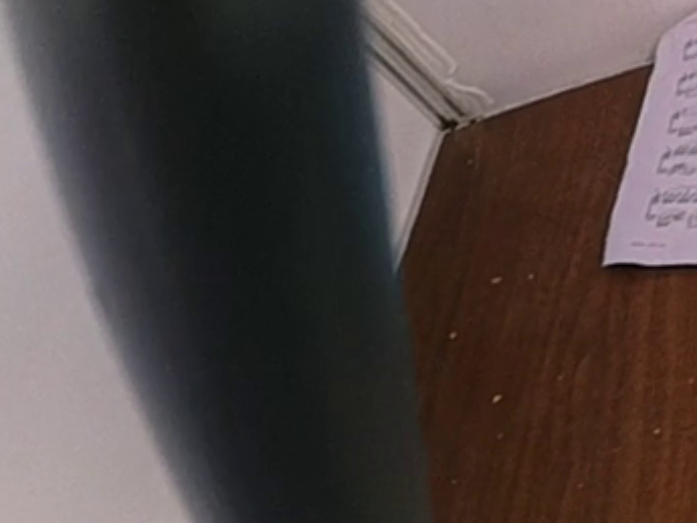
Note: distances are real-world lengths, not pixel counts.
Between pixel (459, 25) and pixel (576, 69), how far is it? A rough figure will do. 14 centimeters.
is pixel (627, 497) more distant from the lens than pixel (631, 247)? No.
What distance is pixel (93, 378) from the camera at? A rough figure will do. 50 centimeters.
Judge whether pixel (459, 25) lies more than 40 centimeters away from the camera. Yes.
